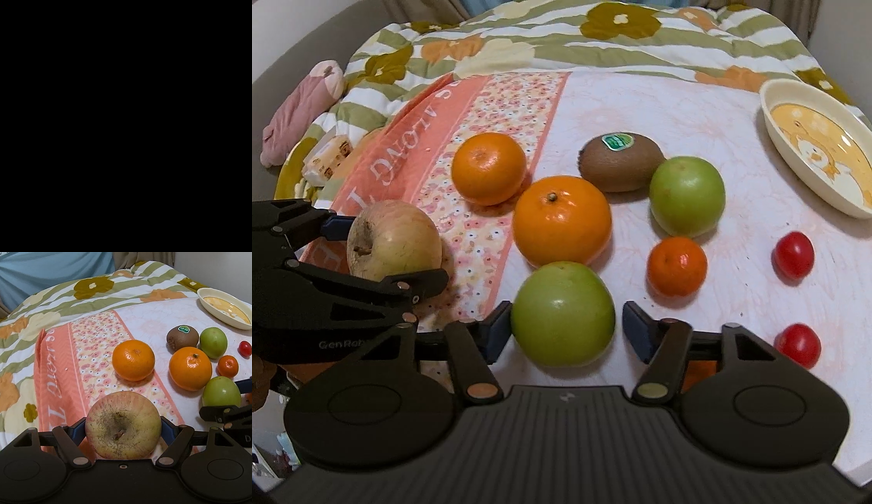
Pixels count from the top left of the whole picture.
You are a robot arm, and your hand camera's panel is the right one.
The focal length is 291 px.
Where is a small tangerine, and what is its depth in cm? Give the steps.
Location: (676, 266)
Edges: (675, 298), (678, 236)
Apparent size = sqrt((678 - 675)**2 + (298 - 236)**2) = 62 px
Real size ~ 3.5 cm
Distance from the camera = focal length * real size / apparent size = 291 * 3.5 / 62 = 16.4 cm
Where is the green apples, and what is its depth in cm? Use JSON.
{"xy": [563, 315], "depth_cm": 12.7}
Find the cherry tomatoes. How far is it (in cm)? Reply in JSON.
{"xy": [792, 255], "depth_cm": 15.0}
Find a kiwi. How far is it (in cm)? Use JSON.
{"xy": [622, 162], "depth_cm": 18.8}
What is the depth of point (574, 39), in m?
0.717
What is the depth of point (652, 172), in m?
0.193
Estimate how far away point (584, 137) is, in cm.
25.3
